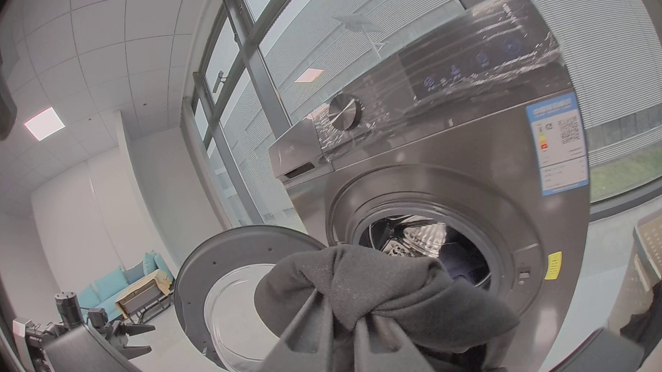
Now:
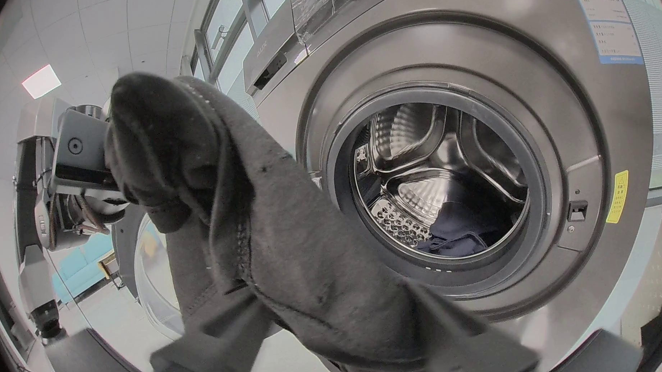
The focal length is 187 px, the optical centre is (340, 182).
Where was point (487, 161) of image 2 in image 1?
hidden
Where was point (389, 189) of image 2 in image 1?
[396, 233]
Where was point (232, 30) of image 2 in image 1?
[231, 75]
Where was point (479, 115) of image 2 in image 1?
[453, 225]
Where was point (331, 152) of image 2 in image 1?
[355, 234]
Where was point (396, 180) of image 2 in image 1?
[402, 225]
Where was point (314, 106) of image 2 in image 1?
[339, 202]
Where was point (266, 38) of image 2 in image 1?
[292, 142]
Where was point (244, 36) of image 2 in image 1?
[243, 81]
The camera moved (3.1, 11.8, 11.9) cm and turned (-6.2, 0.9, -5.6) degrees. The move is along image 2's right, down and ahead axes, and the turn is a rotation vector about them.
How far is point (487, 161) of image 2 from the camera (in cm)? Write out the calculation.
In image 1: hidden, so can't triangulate
Depth by eye ≈ 37.6 cm
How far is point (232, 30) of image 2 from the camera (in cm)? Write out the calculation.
In image 1: (231, 75)
Lens distortion: too large to triangulate
Depth by eye ≈ 144.7 cm
